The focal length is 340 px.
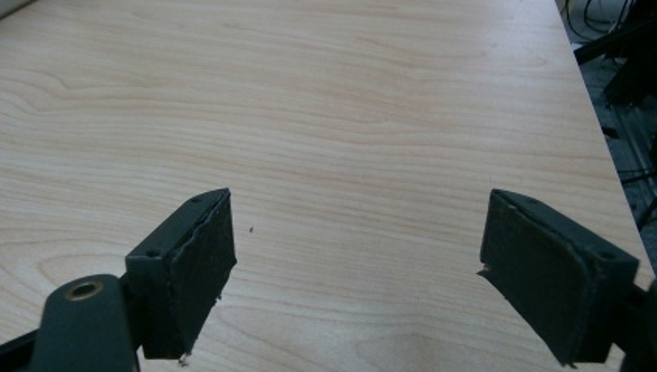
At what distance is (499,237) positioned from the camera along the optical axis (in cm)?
8.7

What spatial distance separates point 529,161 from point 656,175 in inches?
42.09

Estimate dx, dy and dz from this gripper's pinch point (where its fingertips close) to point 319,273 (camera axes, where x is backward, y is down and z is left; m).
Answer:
(-0.036, 0.032, 0.012)

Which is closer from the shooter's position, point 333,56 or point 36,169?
point 36,169

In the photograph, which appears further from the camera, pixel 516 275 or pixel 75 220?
pixel 75 220

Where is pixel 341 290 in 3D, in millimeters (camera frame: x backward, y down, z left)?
(-144, 45, -6)

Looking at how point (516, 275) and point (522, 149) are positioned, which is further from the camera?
point (522, 149)

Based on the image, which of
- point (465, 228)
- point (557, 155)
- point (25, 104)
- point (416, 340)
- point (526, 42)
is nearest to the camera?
point (416, 340)

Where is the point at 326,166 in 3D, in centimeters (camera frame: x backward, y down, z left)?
(-18.6, -1.0, 0.1)

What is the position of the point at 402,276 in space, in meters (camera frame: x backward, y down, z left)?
(-0.147, 0.040, -0.032)

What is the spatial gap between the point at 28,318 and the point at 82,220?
0.154ft

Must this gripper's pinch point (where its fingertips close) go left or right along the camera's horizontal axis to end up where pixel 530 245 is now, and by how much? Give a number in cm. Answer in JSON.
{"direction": "right", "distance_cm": 3.7}

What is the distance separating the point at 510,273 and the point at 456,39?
23.0cm

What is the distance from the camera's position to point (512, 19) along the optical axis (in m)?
0.278

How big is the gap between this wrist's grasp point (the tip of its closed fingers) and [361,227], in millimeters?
52

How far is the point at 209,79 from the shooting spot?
23.7 centimetres

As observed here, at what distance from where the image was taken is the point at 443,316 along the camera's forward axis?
13.6 centimetres

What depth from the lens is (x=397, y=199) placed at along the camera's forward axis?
0.171 meters

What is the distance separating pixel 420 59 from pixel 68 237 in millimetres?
241

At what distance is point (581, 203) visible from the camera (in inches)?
6.60

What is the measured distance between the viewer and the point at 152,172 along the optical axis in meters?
0.185

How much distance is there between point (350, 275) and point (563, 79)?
0.203 metres

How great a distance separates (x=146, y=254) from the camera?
64 mm

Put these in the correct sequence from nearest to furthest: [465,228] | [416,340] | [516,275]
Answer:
[516,275] → [416,340] → [465,228]

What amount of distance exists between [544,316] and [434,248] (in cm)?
8.1

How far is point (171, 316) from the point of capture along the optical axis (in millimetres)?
66

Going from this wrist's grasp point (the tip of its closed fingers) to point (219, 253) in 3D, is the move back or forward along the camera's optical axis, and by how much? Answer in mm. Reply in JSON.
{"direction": "back", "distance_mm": 24}
